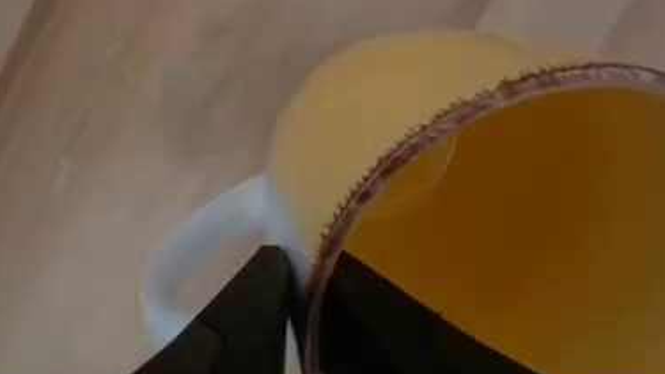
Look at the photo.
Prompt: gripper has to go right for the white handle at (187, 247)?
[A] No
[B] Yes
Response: A

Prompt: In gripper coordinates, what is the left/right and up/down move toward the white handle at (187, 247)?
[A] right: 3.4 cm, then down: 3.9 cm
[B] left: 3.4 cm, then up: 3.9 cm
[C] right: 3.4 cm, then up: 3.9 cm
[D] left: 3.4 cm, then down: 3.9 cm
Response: D

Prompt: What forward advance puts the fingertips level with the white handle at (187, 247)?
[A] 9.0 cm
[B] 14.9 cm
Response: A

